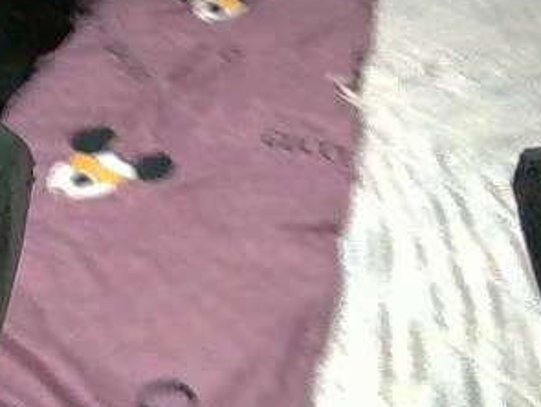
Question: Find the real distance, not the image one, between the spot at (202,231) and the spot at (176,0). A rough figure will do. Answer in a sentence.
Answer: The spot at (176,0) lies at a distance from the spot at (202,231) of about 58 centimetres.

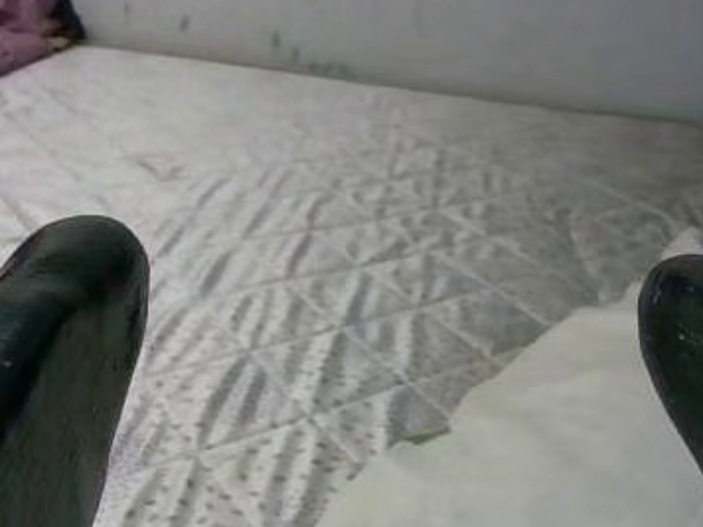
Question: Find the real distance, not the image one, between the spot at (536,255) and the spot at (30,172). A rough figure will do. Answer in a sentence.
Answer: The spot at (30,172) lies at a distance from the spot at (536,255) of about 65 centimetres.

